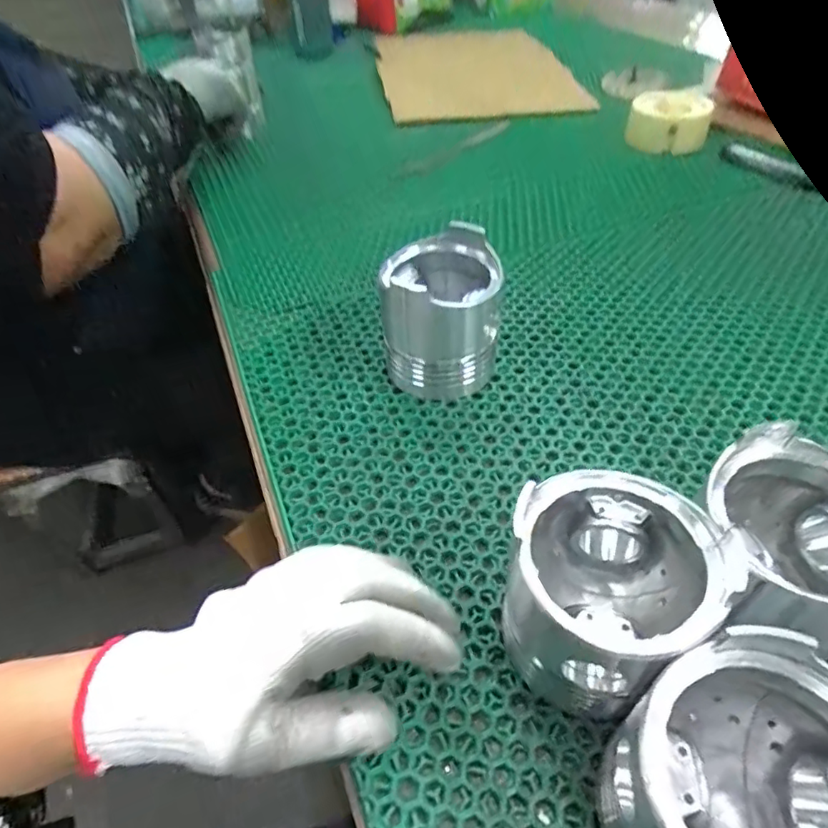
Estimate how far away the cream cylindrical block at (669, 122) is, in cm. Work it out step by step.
Opposite edges: (627, 121), (711, 121)
Physical size ≈ 10.8 cm
Size in the image = 711 − 627 = 84 px
Focal length ≈ 550 px
Depth = focal length × physical size ÷ size in the image = 550 × 10.8 ÷ 84 = 70.7 cm
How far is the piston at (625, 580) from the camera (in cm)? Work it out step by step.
Opposite edges: (621, 472), (621, 718)
Physical size ≈ 11.6 cm
Size in the image = 718 − 472 = 246 px
Depth = focal length × physical size ÷ size in the image = 550 × 11.6 ÷ 246 = 25.9 cm
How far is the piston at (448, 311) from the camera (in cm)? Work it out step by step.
Opposite edges: (450, 222), (449, 402)
Physical size ≈ 13.3 cm
Size in the image = √((450 − 449)² + (402 − 222)²) = 180 px
Depth = focal length × physical size ÷ size in the image = 550 × 13.3 ÷ 180 = 40.6 cm
